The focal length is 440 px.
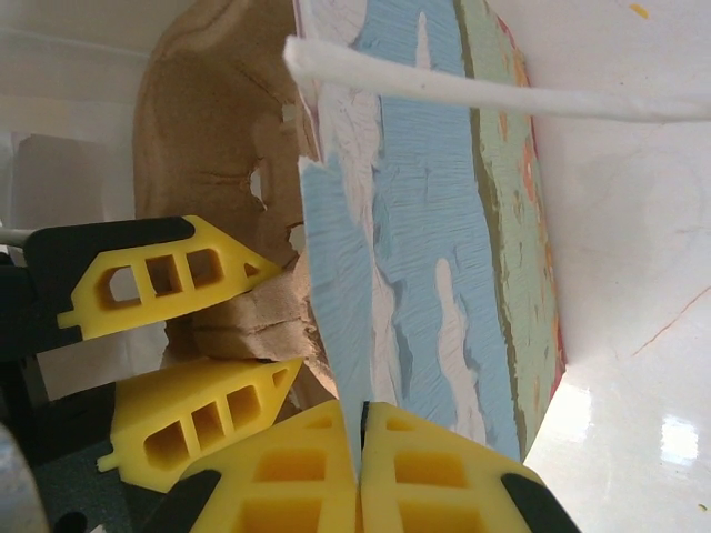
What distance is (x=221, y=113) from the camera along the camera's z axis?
0.16 m

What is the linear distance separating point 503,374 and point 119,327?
15.7cm

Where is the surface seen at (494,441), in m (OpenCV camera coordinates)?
(0.058, 0.072, 0.178)

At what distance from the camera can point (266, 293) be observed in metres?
0.12

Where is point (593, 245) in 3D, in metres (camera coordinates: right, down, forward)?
(0.152, -0.013, 0.274)

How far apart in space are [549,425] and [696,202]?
171 millimetres

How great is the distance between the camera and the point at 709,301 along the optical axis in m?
0.25

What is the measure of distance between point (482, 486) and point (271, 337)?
7.8 cm

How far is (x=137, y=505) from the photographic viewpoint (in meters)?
0.10

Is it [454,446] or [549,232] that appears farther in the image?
[549,232]

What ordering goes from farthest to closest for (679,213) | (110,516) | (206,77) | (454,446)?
1. (679,213)
2. (206,77)
3. (110,516)
4. (454,446)

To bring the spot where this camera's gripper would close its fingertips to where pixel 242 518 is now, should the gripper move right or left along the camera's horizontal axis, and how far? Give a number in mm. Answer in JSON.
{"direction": "left", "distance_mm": 16}

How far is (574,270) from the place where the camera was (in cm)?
28.2

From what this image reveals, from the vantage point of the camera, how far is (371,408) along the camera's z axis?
0.280 ft

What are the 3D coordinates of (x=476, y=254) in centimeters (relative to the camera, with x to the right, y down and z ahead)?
(5.0, -0.5, 17.7)

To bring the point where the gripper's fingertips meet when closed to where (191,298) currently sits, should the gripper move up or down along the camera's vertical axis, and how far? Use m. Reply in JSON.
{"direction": "up", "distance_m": 0.025}

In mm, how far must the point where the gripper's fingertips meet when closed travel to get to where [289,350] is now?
37

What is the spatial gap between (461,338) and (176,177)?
4.60 inches

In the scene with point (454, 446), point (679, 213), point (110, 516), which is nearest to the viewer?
point (454, 446)

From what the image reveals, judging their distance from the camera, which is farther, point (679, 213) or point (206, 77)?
point (679, 213)

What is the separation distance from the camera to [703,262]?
0.816 ft

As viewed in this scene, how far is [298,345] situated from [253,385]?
2.1 centimetres

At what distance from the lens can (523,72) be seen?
267 mm

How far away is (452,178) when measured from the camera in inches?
6.41

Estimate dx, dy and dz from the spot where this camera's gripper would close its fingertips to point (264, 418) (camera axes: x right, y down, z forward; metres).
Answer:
(-0.028, 0.012, 0.037)

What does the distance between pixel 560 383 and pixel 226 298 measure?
25.9 cm

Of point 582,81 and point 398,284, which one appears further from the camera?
point 582,81
